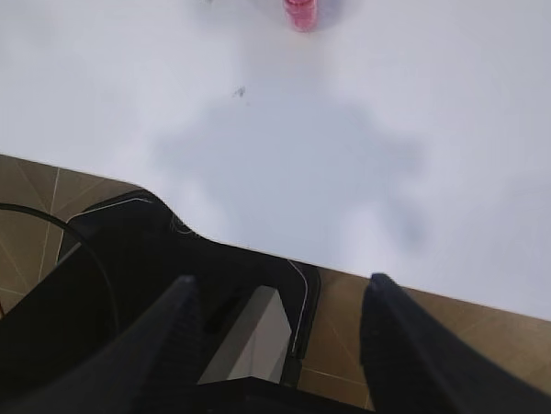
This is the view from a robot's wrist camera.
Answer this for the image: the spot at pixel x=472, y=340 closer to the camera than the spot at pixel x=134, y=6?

No.

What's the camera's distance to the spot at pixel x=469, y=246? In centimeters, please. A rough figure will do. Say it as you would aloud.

Twenty-seven centimetres.

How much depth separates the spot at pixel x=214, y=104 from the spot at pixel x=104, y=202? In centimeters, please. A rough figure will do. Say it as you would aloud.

Seventy-one centimetres.

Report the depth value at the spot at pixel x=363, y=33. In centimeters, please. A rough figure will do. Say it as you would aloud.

Twenty-seven centimetres.

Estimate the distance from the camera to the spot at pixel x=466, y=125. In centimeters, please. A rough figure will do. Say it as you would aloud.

Twenty-seven centimetres.

